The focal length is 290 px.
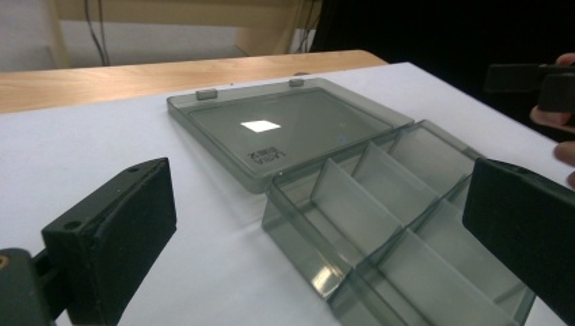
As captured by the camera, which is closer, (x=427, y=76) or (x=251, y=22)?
(x=427, y=76)

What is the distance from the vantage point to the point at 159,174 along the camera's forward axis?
82 millimetres

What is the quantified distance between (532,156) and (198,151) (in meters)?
0.411

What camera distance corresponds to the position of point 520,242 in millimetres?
78

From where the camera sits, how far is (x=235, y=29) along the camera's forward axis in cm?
243.4

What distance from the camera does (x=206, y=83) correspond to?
356mm

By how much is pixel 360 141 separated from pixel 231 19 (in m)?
1.512

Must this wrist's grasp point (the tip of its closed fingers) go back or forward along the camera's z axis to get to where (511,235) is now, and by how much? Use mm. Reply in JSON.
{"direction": "back", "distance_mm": 32}

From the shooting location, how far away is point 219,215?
7.39 inches

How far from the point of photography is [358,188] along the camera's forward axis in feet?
0.584

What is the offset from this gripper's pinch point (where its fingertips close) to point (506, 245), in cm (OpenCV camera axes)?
(5.2, 1.7, -3.0)

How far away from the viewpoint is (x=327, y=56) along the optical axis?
53.5 centimetres

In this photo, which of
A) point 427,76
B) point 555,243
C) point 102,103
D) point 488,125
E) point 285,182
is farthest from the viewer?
point 427,76

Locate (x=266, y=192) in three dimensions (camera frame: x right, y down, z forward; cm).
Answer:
(-1.1, 1.7, 16.6)

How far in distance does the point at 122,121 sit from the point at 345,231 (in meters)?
0.190

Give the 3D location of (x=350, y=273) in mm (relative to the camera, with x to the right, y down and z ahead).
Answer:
(30, 51, 134)

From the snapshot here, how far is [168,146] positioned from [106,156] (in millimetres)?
42

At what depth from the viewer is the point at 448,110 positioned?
426 mm

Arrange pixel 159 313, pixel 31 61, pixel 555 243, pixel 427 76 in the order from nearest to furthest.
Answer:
pixel 555 243, pixel 159 313, pixel 427 76, pixel 31 61

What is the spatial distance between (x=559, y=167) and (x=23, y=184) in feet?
1.748

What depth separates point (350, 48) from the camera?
1.347m

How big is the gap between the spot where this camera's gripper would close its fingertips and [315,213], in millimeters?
97

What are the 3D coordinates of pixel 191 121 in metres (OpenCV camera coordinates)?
(-0.074, -0.032, 0.232)

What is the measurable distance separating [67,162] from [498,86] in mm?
317

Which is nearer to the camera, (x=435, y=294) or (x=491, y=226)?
(x=491, y=226)

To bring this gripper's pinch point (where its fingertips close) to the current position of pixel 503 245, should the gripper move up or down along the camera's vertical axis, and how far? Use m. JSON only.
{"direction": "down", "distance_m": 0.017}
